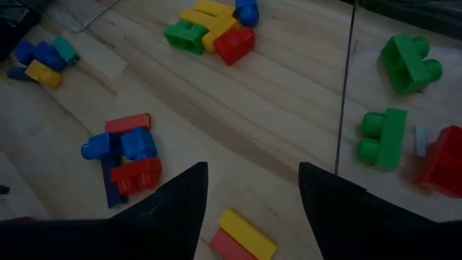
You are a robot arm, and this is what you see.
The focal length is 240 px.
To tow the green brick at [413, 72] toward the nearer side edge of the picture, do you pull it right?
Yes.
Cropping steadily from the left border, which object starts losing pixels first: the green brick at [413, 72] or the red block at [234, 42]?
The red block.
